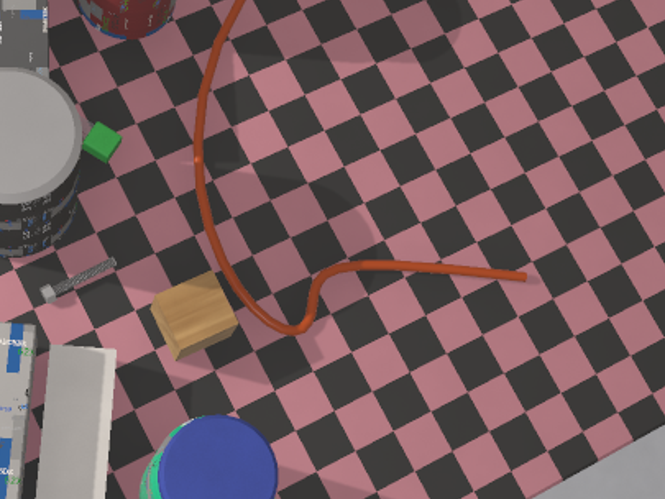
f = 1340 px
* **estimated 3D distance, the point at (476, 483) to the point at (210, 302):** 18.8 cm.
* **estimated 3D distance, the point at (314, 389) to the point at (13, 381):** 17.9 cm.
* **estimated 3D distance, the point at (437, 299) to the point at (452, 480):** 10.7 cm.
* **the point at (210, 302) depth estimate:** 74.0 cm.
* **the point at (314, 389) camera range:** 77.4 cm.
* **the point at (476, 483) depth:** 77.9 cm.
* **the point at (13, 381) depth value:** 68.4 cm.
